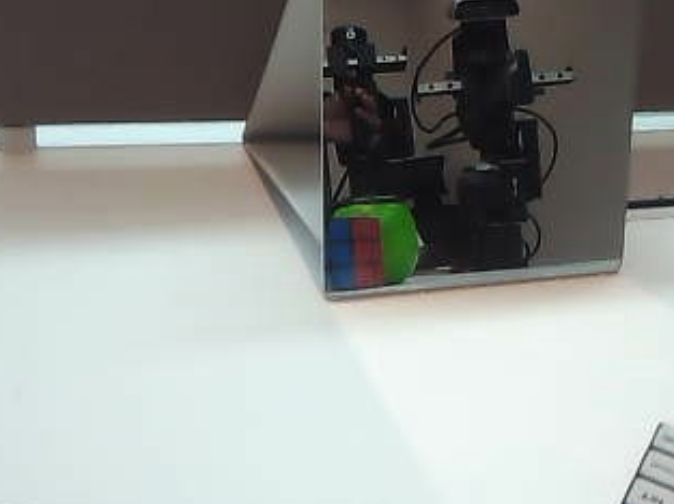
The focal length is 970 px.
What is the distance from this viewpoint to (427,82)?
1.762ft

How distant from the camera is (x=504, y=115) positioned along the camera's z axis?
55.6 cm

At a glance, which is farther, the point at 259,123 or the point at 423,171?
the point at 259,123

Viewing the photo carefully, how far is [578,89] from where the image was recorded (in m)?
0.564

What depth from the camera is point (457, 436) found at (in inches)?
17.86

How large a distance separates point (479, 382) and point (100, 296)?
0.676 ft

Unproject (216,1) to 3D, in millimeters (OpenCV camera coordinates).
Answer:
(-77, -163, 644)

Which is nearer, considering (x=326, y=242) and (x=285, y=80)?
(x=326, y=242)

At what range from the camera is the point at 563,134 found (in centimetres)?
56.8

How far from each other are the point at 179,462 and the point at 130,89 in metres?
0.312

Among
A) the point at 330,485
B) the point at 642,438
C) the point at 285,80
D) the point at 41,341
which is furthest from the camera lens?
the point at 285,80

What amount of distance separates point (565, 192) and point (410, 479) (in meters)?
0.228

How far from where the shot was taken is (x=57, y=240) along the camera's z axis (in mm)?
582

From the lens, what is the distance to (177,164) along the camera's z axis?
0.683 meters

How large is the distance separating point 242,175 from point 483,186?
18.9 cm

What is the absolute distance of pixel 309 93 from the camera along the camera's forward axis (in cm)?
57.8

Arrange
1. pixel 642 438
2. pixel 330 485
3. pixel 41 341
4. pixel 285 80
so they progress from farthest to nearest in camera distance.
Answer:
pixel 285 80 > pixel 41 341 > pixel 642 438 > pixel 330 485

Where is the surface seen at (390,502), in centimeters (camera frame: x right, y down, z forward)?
(2.3, 10.6, 41.4)

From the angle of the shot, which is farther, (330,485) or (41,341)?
(41,341)

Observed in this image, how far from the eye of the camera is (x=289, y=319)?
0.528 meters

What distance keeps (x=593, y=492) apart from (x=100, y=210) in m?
0.347

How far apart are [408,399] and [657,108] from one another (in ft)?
1.488

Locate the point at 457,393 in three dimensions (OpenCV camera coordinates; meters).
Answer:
(0.060, 0.070, 0.482)
